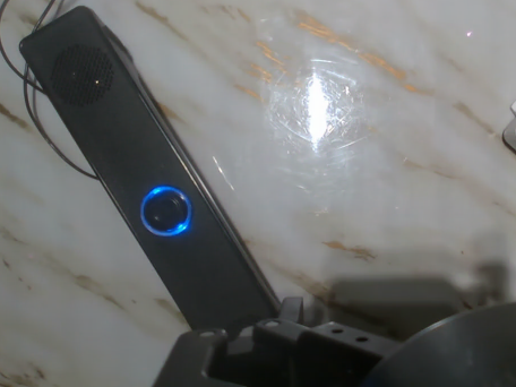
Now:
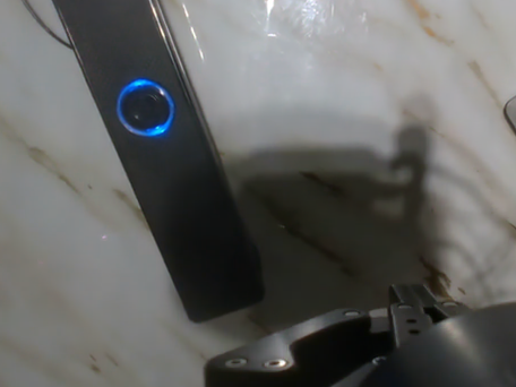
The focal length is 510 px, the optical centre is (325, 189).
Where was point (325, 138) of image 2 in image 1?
[339, 206]
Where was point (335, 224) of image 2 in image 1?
[369, 287]
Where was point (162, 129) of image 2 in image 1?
[183, 227]
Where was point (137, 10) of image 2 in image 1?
[145, 129]
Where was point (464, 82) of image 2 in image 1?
[456, 123]
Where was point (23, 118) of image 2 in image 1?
[67, 250]
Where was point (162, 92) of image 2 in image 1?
[179, 194]
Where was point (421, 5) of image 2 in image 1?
[396, 66]
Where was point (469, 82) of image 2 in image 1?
[460, 122]
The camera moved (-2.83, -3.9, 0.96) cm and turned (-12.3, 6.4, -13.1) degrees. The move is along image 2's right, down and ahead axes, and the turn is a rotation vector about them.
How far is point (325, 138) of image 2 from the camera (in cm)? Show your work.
In image 1: (339, 206)
Lens distortion: small
With the camera's turn undone = (339, 206) rotated by (12.3, -6.4, 13.1) degrees = (290, 92)
Shift in y = 92 − 138 = -46 px
Pixels from centre = 92 − 189 = -97 px
Depth = (focal length × move down − pixels from centre × move ahead) / shift = (510 × (-3.9) − (-97) × 0.96) / (-46) = (-1989 − (-93.12)) / (-46) = -1895.88 / (-46) = 41.2 cm
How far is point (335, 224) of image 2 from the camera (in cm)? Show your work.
In image 1: (369, 287)
Lens distortion: small
With the camera's turn undone = (369, 287) rotated by (12.3, -6.4, 13.1) degrees = (301, 178)
Shift in y = 178 − 224 = -46 px
Pixels from centre = 178 − 189 = -11 px
Depth = (focal length × move down − pixels from centre × move ahead) / shift = (510 × (-3.9) − (-11) × 0.96) / (-46) = (-1989 − (-10.56)) / (-46) = -1978.44 / (-46) = 43.0 cm
